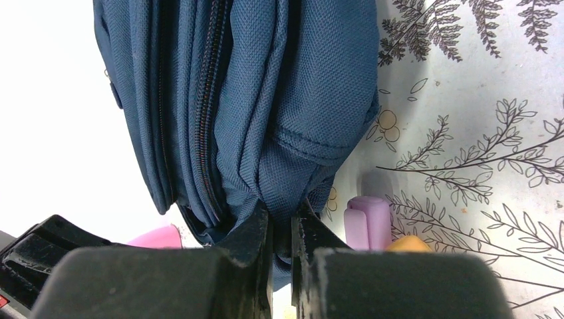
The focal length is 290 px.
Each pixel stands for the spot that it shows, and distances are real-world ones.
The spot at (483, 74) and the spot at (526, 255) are 68 millimeters apart.
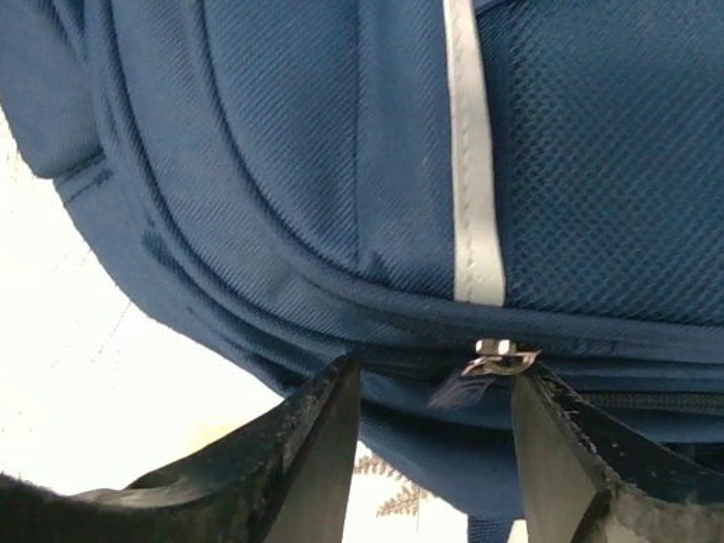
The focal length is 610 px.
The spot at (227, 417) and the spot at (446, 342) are 120 millimeters apart.
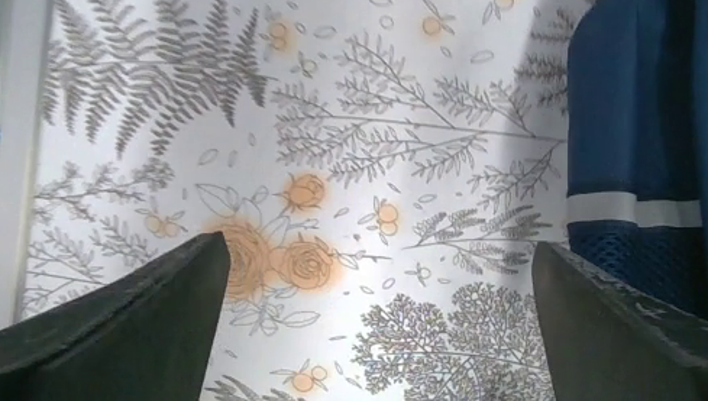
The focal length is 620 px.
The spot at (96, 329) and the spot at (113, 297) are 15 millimeters apart.
